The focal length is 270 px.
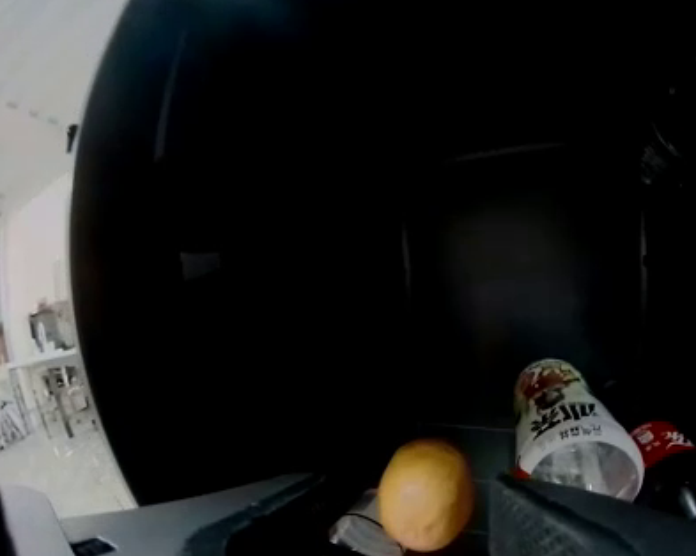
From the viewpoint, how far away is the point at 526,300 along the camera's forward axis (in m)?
0.270

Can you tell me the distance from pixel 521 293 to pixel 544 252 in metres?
0.055

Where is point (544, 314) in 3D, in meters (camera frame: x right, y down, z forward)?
(0.225, 0.033, 0.258)

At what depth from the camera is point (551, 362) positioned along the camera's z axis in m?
0.227

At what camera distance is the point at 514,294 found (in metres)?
0.279

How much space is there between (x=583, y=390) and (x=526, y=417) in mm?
56

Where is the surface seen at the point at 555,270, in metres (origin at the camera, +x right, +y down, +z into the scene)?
(0.232, -0.020, 0.254)

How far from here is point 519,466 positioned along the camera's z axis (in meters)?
0.120

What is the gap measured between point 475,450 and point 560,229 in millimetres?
299

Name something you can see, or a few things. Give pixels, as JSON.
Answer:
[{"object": "red-and-white label", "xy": [567, 429]}, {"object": "fruit", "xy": [424, 496]}, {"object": "red-capped bottle", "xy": [659, 443]}]

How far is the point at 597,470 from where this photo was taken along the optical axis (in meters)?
0.087

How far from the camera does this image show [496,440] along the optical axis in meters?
0.263

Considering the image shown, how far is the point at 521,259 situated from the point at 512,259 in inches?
0.41

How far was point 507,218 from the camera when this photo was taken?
0.286 m

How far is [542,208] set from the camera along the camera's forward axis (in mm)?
264
